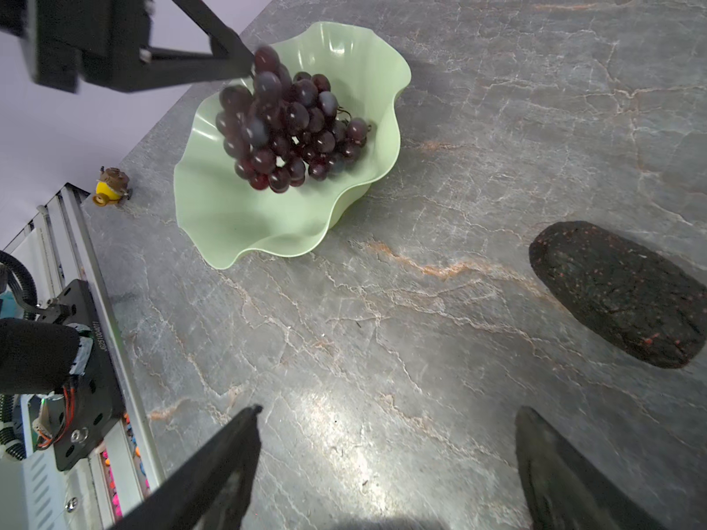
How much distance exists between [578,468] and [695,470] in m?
0.144

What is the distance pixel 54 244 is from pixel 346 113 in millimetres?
487

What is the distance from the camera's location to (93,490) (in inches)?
11.49

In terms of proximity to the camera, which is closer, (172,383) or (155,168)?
(172,383)

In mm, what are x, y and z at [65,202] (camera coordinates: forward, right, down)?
(520, -451, -93)

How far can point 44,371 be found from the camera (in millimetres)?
311

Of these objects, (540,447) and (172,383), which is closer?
(540,447)

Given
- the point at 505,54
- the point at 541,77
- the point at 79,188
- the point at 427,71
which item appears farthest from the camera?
the point at 79,188

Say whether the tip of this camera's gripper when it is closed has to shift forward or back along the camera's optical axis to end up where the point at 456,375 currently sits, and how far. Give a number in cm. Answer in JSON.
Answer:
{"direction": "forward", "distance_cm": 9.6}

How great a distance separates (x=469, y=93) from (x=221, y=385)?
328 mm

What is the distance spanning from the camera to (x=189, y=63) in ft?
0.608

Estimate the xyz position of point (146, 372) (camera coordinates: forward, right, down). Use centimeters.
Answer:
(31.5, -19.7, 9.6)

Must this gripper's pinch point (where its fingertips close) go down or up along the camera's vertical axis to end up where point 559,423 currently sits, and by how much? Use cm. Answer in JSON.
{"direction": "down", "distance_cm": 3.7}

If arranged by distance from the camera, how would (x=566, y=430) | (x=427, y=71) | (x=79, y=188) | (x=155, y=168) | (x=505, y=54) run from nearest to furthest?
1. (x=566, y=430)
2. (x=505, y=54)
3. (x=427, y=71)
4. (x=155, y=168)
5. (x=79, y=188)

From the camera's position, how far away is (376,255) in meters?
0.247

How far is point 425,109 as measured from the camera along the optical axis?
0.906 ft

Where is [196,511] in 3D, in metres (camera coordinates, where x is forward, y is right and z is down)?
(0.072, -0.034, 0.051)

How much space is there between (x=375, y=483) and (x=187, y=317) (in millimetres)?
231

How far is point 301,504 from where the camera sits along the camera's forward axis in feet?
0.688

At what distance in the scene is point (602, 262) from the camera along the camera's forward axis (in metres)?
0.138

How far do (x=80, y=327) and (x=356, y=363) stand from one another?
1.053 feet

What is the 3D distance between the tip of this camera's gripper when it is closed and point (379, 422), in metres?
0.120

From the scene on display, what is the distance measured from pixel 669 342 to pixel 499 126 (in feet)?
0.609

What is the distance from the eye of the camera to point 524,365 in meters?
0.176

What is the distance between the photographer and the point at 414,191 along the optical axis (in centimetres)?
25.1

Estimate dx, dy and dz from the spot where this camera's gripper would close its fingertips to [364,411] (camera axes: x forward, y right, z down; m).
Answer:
(0.115, 0.000, 0.048)

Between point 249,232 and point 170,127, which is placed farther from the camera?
point 170,127
